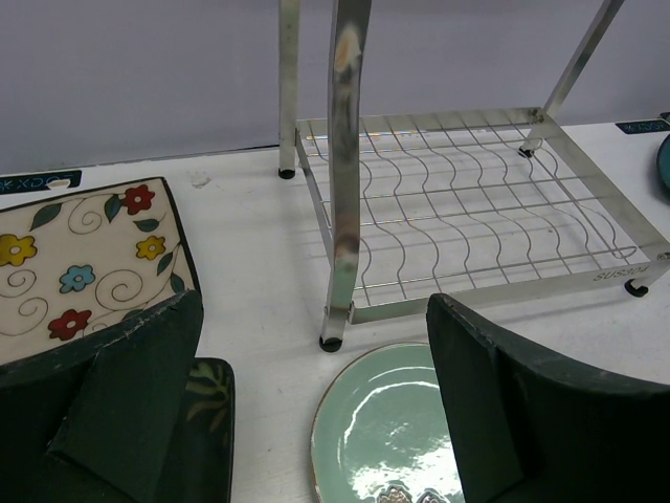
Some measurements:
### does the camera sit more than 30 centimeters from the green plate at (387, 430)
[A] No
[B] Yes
[B] Yes

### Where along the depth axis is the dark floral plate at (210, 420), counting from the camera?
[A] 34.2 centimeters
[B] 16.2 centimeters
[A] 34.2 centimeters

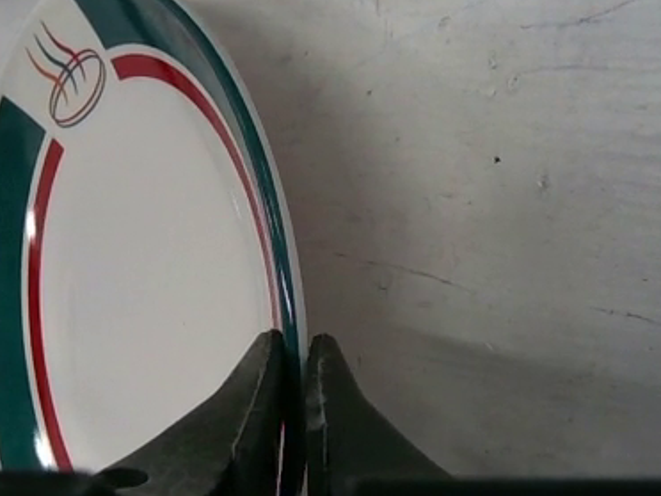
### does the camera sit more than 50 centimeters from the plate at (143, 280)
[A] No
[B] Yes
[A] No

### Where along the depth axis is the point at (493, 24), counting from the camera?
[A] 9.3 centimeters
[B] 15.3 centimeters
[B] 15.3 centimeters

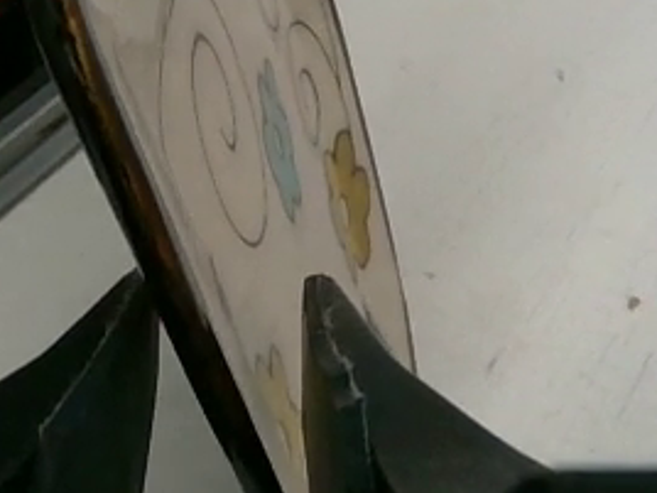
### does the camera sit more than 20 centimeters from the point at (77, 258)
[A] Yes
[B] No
[A] Yes

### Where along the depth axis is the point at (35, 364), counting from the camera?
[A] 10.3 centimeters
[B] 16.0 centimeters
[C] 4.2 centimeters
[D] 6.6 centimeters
[A] 10.3 centimeters

